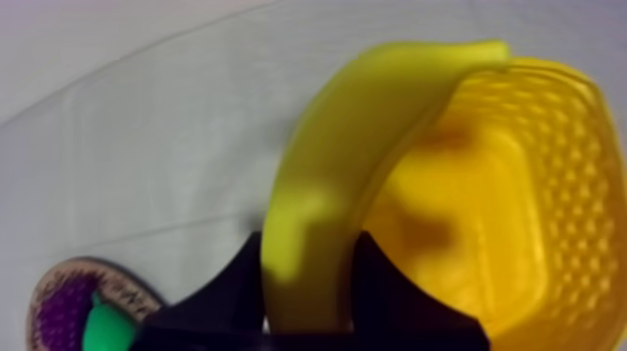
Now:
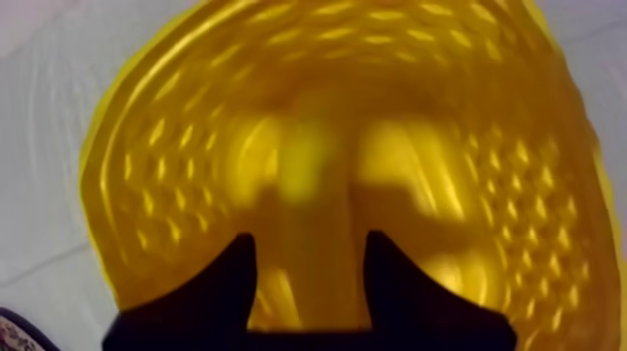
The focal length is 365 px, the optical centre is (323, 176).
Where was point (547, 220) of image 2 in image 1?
[595, 234]
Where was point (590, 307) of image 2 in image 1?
[617, 288]
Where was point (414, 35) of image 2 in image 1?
[532, 108]
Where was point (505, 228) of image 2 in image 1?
[563, 240]
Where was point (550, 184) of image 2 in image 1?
[600, 210]
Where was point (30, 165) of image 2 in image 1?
[184, 135]
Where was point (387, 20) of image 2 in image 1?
[521, 96]
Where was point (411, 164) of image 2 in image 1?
[510, 191]
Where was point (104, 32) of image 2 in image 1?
[283, 42]
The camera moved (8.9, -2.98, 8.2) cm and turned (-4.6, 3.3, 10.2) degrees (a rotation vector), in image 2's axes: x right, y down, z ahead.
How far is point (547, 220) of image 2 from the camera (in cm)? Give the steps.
Match in image 1: (595, 234)
Lens distortion: too large to triangulate
Depth by eye: about 14.3 cm
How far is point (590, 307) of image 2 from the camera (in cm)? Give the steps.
Match in image 1: (617, 288)
Lens distortion: too large to triangulate
Depth by eye: about 11.8 cm
